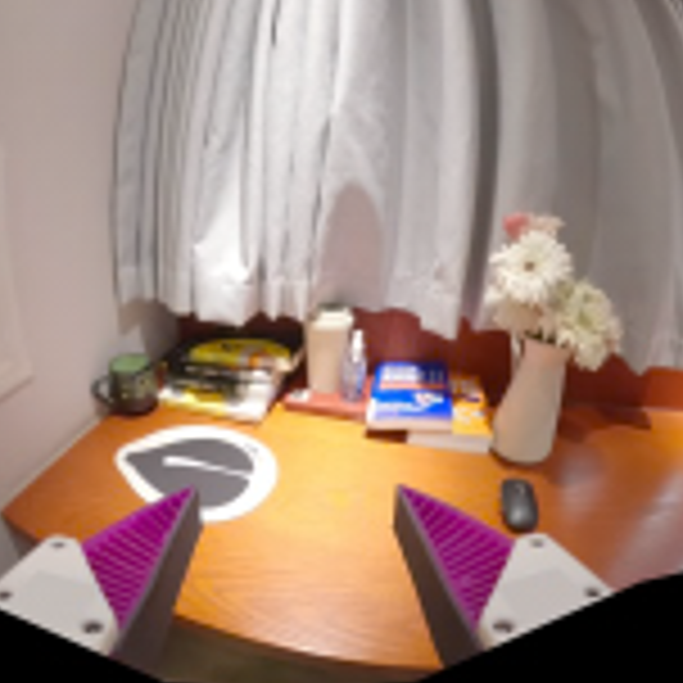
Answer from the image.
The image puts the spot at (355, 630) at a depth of 13.5 inches.
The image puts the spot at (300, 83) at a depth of 20.0 inches.
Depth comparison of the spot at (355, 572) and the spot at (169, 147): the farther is the spot at (169, 147).
